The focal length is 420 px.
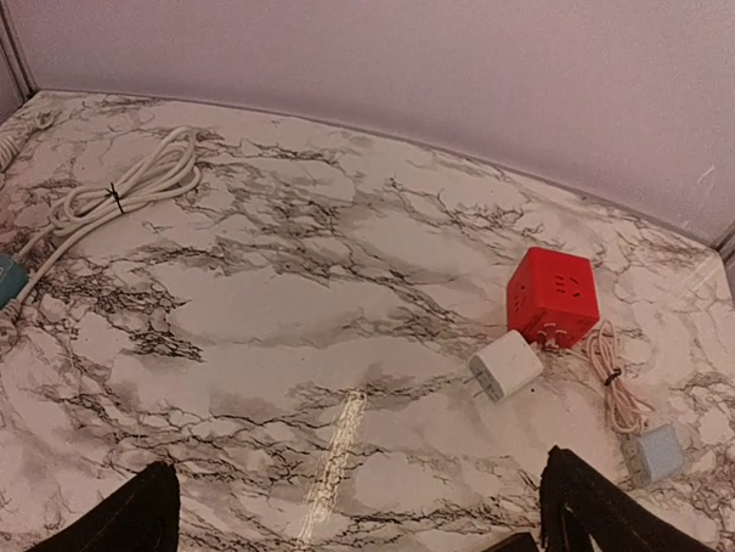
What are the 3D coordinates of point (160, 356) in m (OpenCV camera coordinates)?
(-0.163, 0.064, 0.300)

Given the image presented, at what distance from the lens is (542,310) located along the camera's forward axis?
11.55 inches

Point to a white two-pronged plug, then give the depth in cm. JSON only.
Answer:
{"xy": [505, 364], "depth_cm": 29.6}

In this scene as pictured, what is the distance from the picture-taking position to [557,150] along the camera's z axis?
18.01 inches

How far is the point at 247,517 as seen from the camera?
0.788ft

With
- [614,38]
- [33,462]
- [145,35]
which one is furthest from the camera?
[145,35]

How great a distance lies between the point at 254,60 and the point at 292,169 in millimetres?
168

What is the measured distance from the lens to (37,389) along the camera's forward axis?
26.4 cm

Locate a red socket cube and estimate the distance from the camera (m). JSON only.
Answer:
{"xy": [553, 297], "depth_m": 0.295}

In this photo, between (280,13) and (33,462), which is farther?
(280,13)

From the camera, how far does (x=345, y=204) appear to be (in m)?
0.411

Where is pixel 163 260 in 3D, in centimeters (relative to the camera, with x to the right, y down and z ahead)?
(-18.6, -1.4, 35.2)

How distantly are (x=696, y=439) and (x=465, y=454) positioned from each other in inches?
9.54

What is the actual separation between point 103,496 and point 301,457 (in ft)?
0.497

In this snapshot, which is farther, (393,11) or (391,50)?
(391,50)

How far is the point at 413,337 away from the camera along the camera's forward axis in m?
0.333

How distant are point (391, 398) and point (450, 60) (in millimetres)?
350

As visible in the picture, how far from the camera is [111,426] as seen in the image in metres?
0.261

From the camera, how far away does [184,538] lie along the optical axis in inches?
8.85
